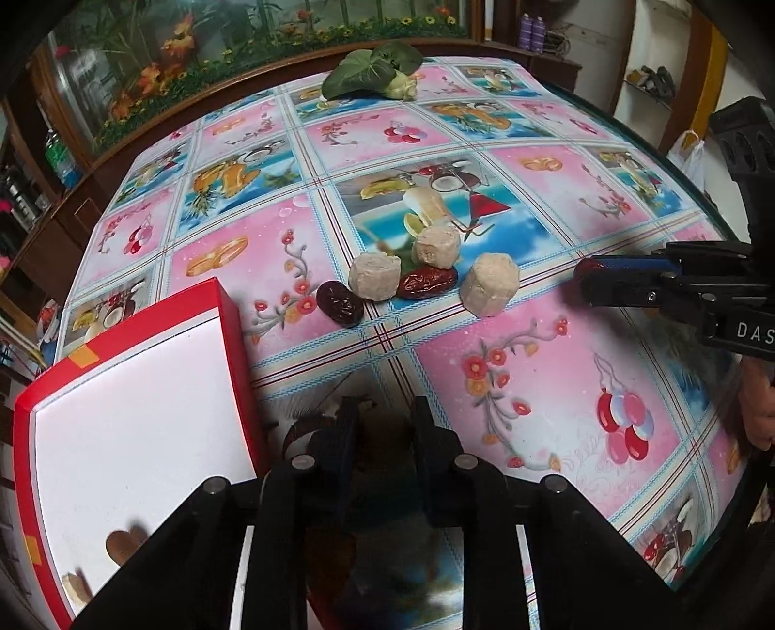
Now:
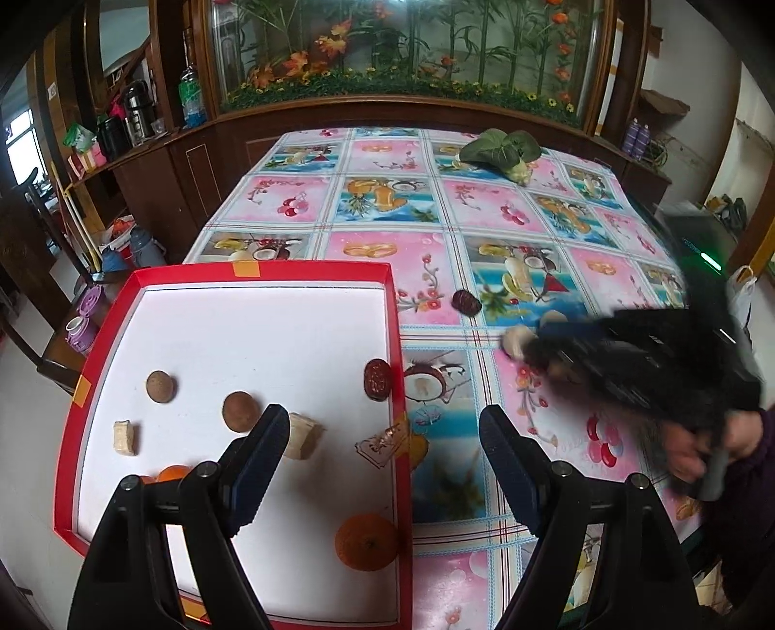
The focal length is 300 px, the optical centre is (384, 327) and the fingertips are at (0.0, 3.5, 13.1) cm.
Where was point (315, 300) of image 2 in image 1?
[158, 363]
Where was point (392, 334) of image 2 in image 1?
[238, 385]
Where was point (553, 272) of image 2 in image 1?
[478, 188]
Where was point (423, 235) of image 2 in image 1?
[280, 206]
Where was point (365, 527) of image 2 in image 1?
out of view
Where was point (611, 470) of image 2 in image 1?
[643, 462]
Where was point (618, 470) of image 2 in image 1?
[651, 458]
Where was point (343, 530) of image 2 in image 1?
out of view
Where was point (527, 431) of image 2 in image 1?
[506, 464]
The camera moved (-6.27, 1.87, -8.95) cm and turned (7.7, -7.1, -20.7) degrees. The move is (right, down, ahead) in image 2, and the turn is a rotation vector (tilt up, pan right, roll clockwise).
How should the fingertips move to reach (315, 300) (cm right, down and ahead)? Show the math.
Match in image 1: (158, 363)
Lens distortion: too large to triangulate
Depth by eye ≈ 24.4 cm
Right of the camera = (x - centre x) · depth / focal length = (315 - 384) · 24.4 / 300 = -5.6 cm
Down from the camera = (y - centre y) · depth / focal length = (300 - 327) · 24.4 / 300 = -2.2 cm
Offset = (right, down, depth) - fingertips = (-5.6, -2.2, 24.4) - (0.0, 3.5, 13.1) = (-5.6, -5.7, 11.3) cm
Would the fingertips close on that exact spot? no
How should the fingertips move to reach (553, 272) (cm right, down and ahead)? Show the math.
Match in image 1: (478, 188)
Lens distortion: too large to triangulate
Depth by eye ≈ 29.0 cm
Right of the camera ≈ 18.8 cm
Down from the camera ≈ -6.2 cm
Offset = (right, down, depth) - fingertips = (18.8, -6.2, 29.0) - (0.0, 3.5, 13.1) = (18.8, -9.7, 15.9) cm
Would the fingertips close on that exact spot? no
